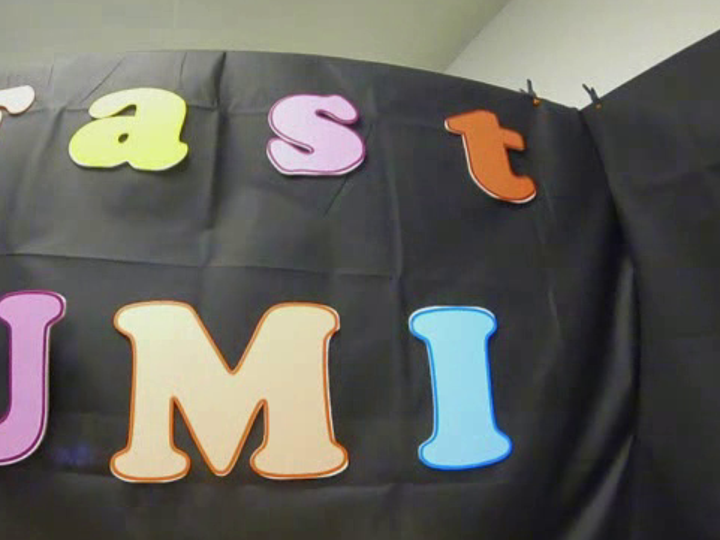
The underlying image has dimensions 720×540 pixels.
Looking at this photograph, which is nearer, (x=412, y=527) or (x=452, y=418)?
(x=412, y=527)

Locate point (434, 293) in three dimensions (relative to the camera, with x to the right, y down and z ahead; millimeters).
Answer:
(141, 46, 893)

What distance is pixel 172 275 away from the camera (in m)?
0.757

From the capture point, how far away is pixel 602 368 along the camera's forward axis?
3.121 ft

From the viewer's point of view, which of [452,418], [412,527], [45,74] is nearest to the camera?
[412,527]

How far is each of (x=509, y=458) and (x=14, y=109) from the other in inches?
51.91

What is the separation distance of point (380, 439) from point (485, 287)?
394mm

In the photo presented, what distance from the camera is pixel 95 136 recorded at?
844 mm

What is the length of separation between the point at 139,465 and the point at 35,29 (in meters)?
2.625

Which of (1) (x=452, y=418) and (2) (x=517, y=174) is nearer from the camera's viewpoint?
(1) (x=452, y=418)

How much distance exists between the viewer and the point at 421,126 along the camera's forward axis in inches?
42.34

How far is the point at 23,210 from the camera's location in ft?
2.382

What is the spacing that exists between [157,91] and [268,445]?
863mm

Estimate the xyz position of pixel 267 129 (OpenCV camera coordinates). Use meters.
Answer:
(-0.175, -0.340, 0.956)

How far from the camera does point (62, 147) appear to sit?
812mm

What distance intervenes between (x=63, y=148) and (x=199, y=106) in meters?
0.301

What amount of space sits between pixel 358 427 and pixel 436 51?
2641 millimetres

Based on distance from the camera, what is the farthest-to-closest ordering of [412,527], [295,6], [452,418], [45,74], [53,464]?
1. [295,6]
2. [45,74]
3. [452,418]
4. [412,527]
5. [53,464]

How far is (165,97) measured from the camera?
0.933 metres

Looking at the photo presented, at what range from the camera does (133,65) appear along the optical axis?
964mm

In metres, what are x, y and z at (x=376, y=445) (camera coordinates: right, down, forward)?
(0.036, 0.319, 0.736)

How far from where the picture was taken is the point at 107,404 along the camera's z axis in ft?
2.072

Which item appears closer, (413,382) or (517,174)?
(413,382)
